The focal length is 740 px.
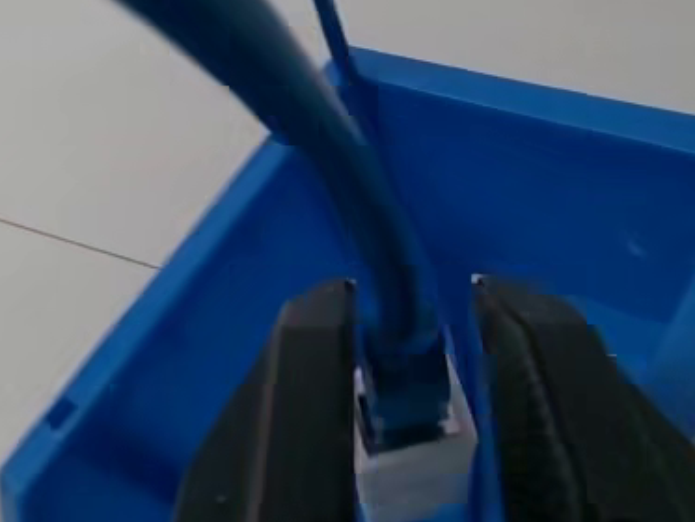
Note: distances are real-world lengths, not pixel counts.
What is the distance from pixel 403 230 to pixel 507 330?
15 millimetres

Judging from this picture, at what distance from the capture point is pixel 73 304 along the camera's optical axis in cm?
30.1

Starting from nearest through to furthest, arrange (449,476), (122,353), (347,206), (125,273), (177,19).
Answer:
(177,19) → (347,206) → (449,476) → (122,353) → (125,273)

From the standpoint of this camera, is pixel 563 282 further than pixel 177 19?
Yes

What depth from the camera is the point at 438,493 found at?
0.102 m

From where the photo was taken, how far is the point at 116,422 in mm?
168

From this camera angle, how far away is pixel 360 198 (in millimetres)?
71

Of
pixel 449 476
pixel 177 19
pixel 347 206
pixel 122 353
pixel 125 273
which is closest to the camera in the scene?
pixel 177 19

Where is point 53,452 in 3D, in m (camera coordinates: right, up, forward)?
(-0.063, -0.041, 0.158)

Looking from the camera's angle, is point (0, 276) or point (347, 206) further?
point (0, 276)

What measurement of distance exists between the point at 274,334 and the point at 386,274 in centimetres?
1.4

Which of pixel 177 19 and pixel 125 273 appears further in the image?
pixel 125 273

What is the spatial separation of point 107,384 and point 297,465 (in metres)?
0.112

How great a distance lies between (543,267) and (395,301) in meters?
0.132

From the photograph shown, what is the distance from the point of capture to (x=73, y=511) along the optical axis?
6.49 inches

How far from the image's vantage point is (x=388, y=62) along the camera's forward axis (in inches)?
7.42

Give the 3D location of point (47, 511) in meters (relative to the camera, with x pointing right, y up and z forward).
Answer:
(-0.065, -0.054, 0.159)

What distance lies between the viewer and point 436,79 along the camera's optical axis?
0.595 ft

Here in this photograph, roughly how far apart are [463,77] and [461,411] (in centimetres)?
10.9

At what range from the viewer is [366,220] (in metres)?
0.074

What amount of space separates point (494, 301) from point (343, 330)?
0.018 m

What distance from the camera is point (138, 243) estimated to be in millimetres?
308

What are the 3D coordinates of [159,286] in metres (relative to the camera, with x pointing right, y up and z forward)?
(-0.045, -0.006, 0.174)
